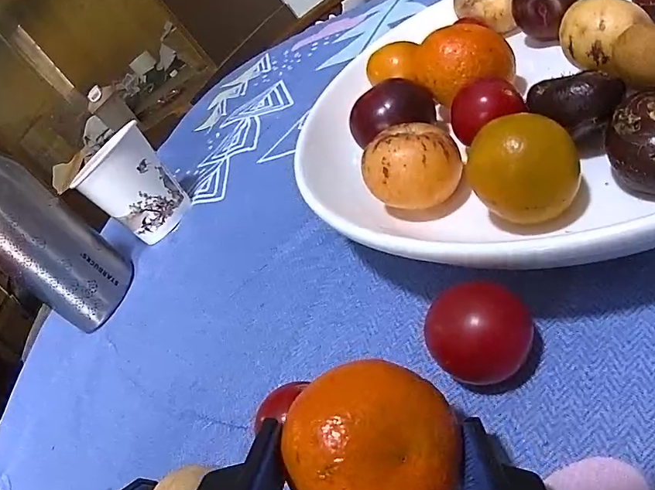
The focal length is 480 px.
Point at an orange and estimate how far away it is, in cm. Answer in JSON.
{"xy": [371, 450], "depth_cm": 10.0}
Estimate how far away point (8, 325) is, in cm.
289.6
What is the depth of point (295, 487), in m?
0.107
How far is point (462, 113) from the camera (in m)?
0.177
